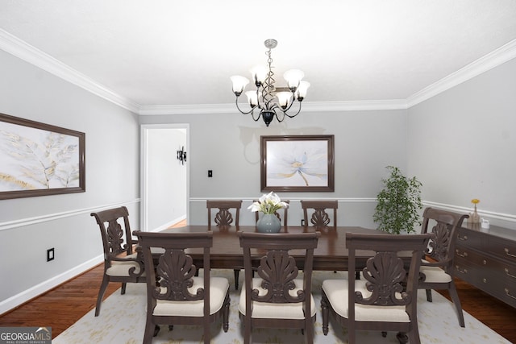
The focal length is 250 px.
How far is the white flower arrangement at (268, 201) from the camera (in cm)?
237.3
